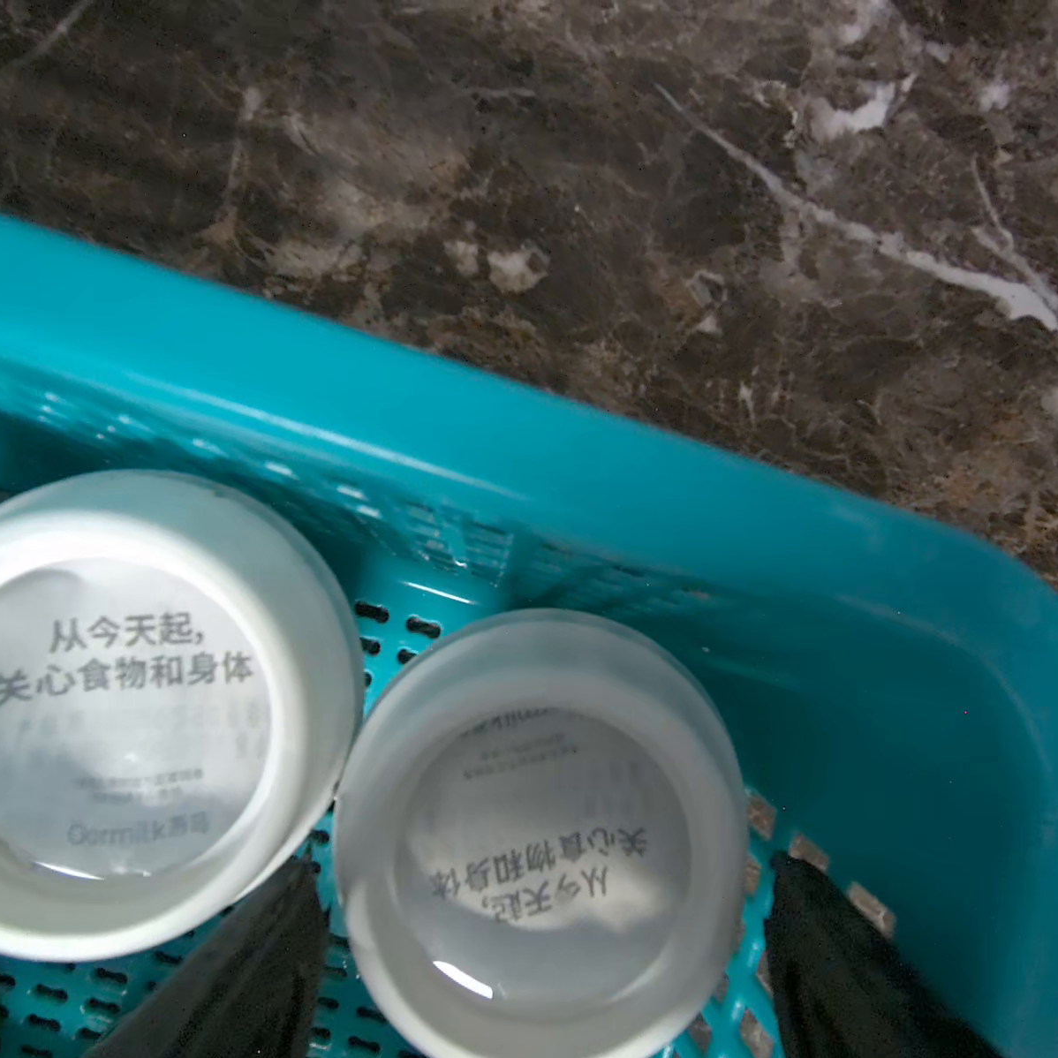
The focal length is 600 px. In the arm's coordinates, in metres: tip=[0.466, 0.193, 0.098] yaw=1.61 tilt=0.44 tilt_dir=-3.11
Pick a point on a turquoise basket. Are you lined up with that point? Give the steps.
Turquoise basket: at (1, 355)
Going straight down, the gripper lands at: (540, 883)
Offset right in the image ≈ -0.065 m
Offset up in the image ≈ 0.072 m
Image right, in the arm's axes = (cos(yaw), sin(yaw)) = (cos(1.61), sin(1.61)) = (-0.039, 0.999)
Image up, in the arm's axes = (-sin(yaw), cos(yaw)) = (-0.999, -0.039)
Move = offset right · image right + offset up · image up = -0.065 · (-0.039, 0.999) + 0.072 · (-0.999, -0.039) = (-0.069, -0.068) m
New position = tip + move = (0.466, 0.193) + (-0.069, -0.068) = (0.397, 0.125) m
Distance to move = √((-0.069)² + (-0.068)²) = 0.097 m
Lined up (within 0.02 m)? 0.097 ≥ 0.02, so no
